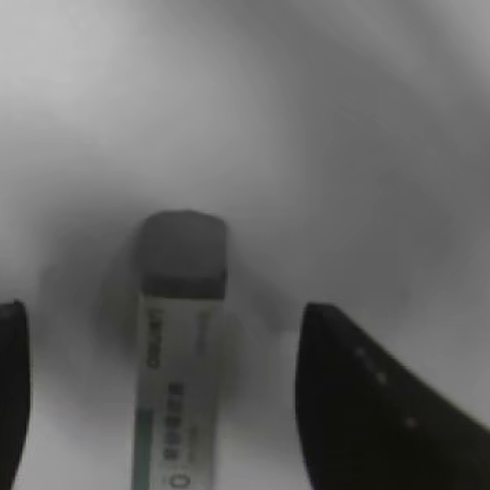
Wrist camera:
<question>what in-plane offset gets the end effector aligned with the eraser in the wrist cam view</question>
<answer>right: 0.1 inches, down: 0.3 inches</answer>
